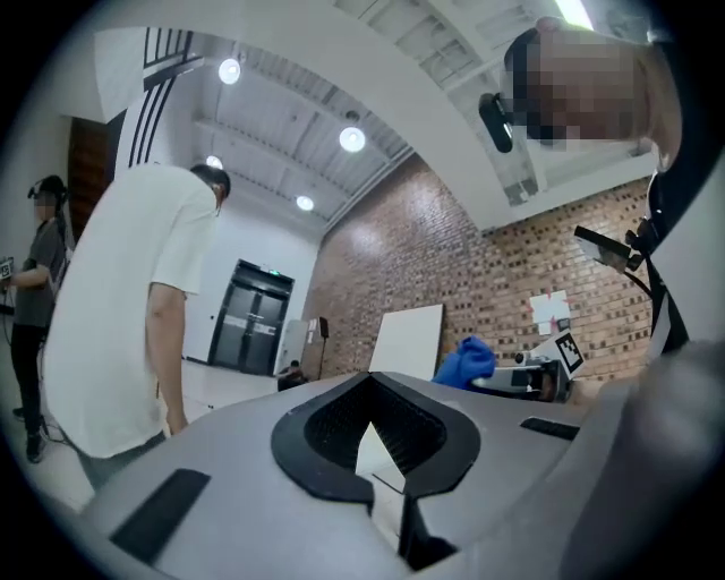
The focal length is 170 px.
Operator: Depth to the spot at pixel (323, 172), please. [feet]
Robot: about 16.1 feet
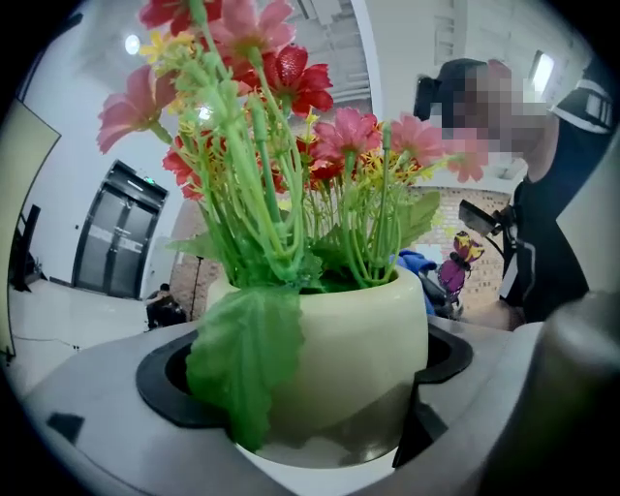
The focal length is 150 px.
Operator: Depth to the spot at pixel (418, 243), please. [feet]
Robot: about 4.7 feet
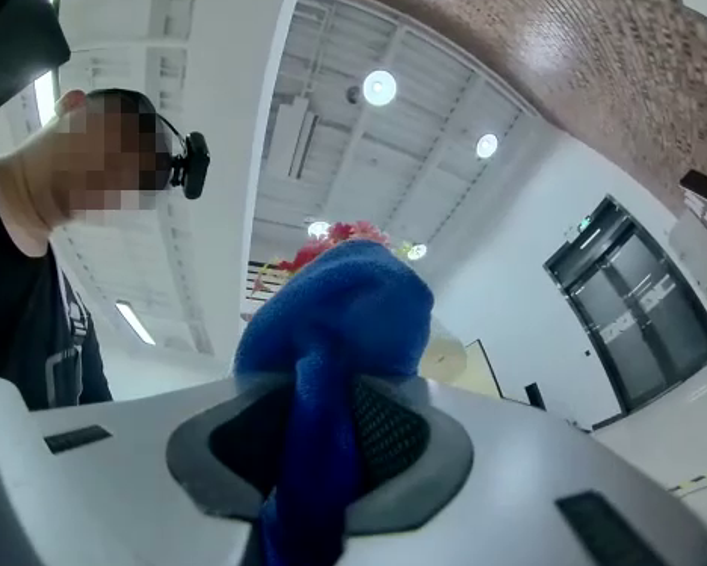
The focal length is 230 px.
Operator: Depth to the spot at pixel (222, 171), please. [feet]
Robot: about 3.8 feet
